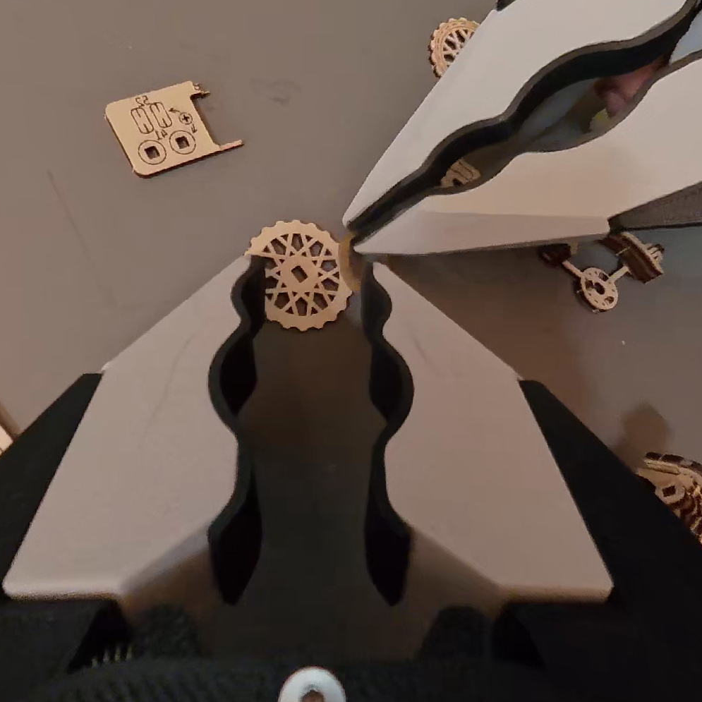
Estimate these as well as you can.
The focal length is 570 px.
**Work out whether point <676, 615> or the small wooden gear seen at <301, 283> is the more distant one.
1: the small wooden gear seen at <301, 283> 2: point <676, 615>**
1

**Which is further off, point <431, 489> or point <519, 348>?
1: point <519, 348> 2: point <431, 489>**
1

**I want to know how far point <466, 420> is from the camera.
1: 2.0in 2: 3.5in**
2

